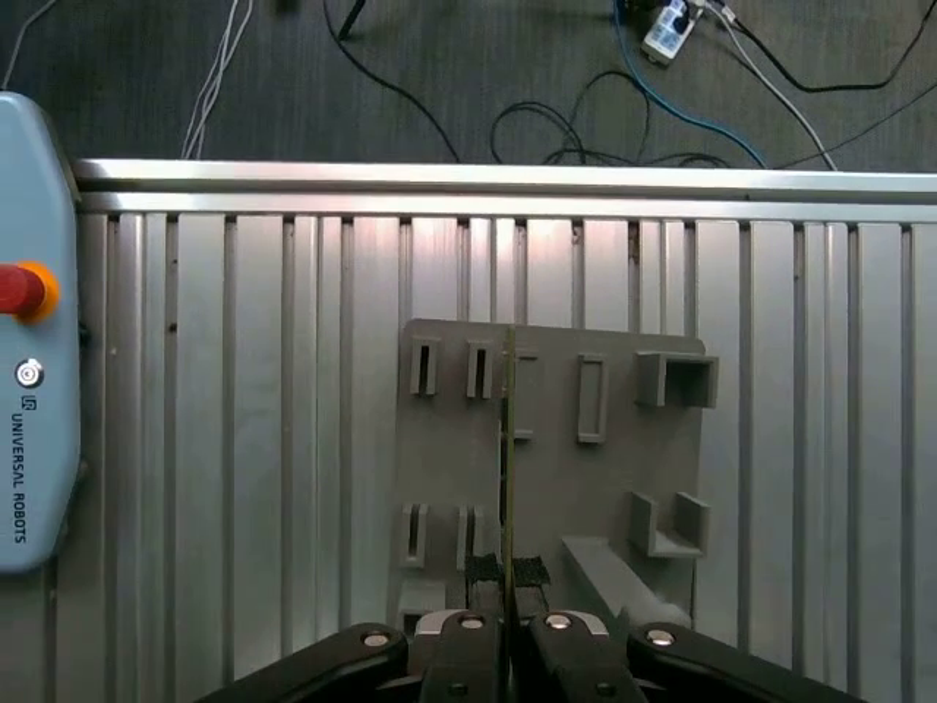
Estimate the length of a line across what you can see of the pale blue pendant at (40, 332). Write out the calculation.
Physical size: about 28.2 cm
Edge pixels: (40, 109), (40, 564)
Size in pixels = 564 - 109 = 455 px
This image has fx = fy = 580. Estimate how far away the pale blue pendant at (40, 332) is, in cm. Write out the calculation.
Depth = focal length * physical size / size in pixels = 580 * 28.2 / 455 = 35.9 cm
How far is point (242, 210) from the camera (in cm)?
39.5
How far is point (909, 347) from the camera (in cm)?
41.4
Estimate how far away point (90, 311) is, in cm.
38.9
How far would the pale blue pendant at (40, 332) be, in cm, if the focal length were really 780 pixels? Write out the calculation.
Depth = focal length * physical size / size in pixels = 780 * 28.2 / 455 = 48.3 cm
